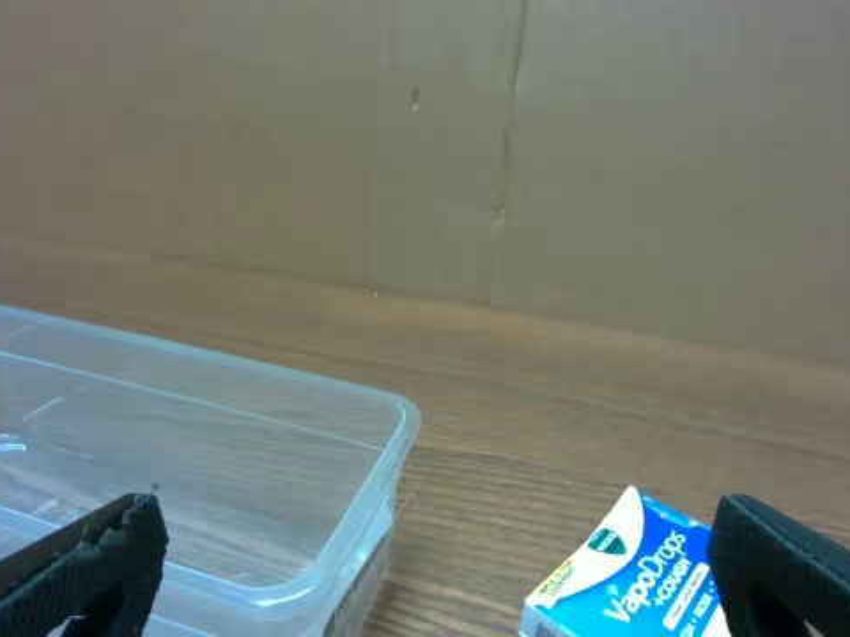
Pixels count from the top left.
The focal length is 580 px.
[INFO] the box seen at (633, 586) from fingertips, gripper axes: 0.098 metres to the right / 0.162 metres down / 0.125 metres forward
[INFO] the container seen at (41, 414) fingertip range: 0.386 metres
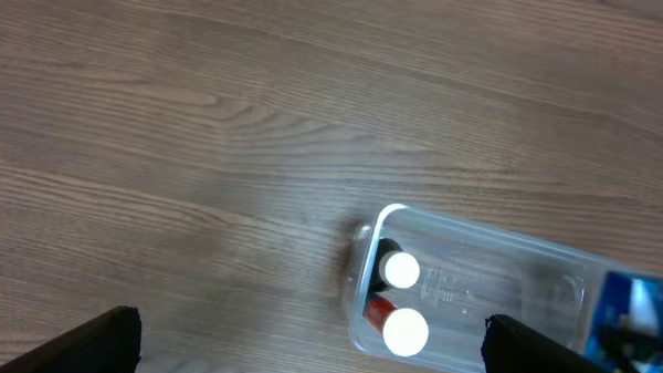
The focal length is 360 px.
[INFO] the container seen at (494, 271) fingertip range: 0.401 metres
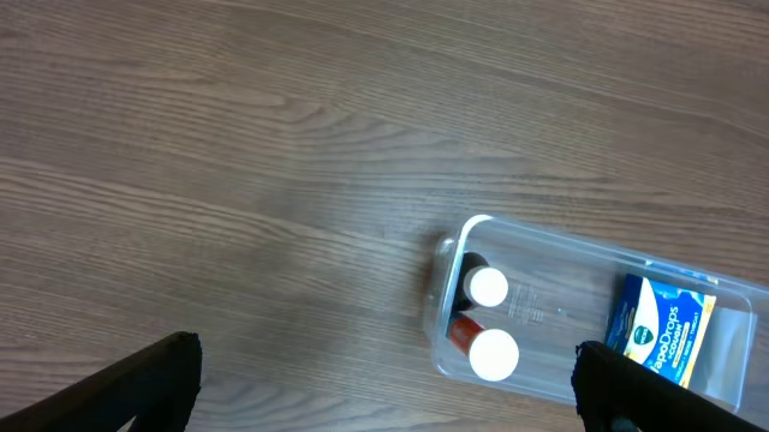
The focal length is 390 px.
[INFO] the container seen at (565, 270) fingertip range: 0.382 metres
